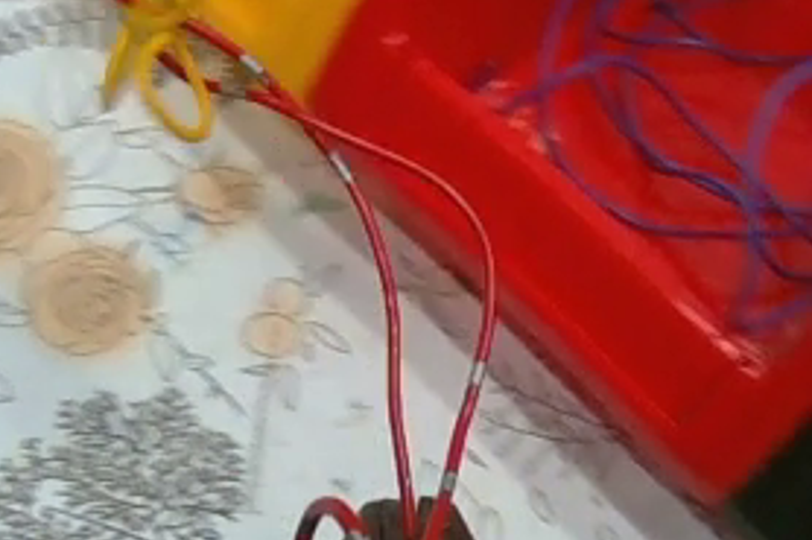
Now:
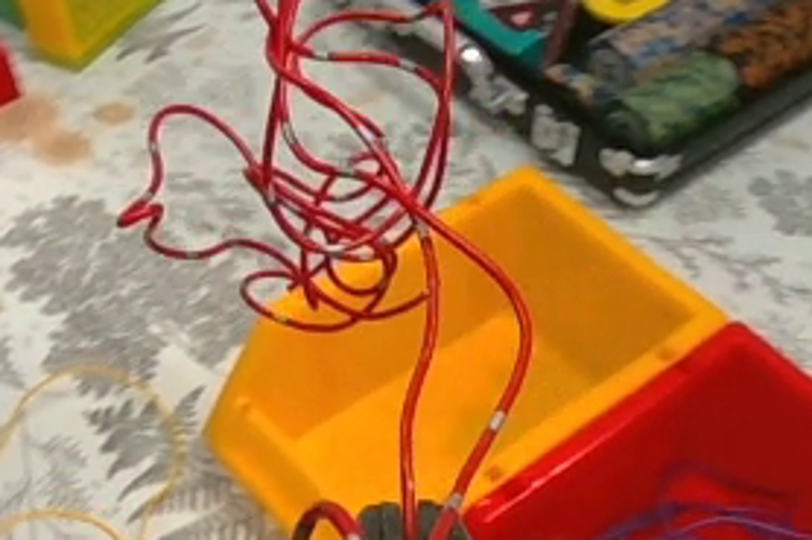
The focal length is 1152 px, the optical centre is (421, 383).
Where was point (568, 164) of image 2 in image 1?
out of view
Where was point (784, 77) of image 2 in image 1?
out of view
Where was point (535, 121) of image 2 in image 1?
out of view
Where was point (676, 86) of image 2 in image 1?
out of view
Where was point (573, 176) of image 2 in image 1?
out of view
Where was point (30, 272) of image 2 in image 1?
out of view
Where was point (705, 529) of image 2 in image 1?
out of view
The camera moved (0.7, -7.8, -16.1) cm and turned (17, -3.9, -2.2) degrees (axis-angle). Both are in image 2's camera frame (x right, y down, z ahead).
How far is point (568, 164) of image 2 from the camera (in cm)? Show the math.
Match in image 1: out of view, so can't triangulate
Depth ≈ 61.2 cm
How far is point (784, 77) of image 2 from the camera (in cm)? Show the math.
Match in image 1: out of view, so can't triangulate
Depth ≈ 62.9 cm
